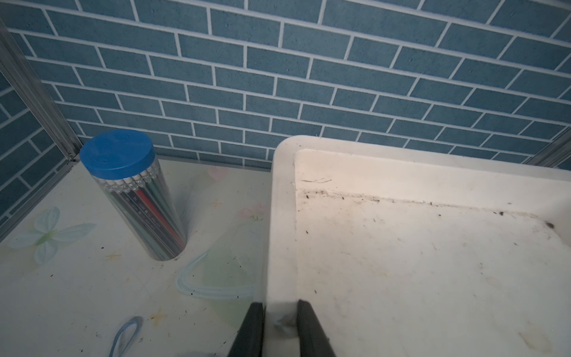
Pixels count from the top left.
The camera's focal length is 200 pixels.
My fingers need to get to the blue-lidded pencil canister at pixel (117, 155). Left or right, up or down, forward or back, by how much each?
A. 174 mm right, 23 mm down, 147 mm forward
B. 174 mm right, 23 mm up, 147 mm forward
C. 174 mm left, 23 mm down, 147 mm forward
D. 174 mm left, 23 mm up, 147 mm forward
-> D
